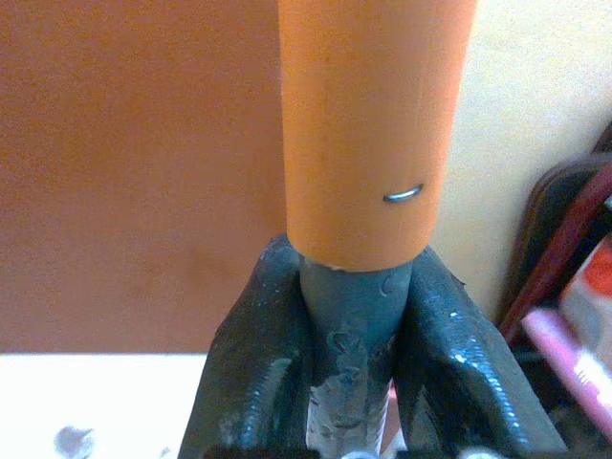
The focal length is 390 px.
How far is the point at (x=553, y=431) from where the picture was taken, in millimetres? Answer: Approximately 54 millimetres.
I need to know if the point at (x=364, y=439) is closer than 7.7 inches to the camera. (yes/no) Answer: Yes.
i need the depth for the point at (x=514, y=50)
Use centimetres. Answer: Approximately 67.3 centimetres.
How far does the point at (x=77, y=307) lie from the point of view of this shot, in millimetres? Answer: Approximately 880 millimetres.
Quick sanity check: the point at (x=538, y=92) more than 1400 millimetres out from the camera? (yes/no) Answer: No.
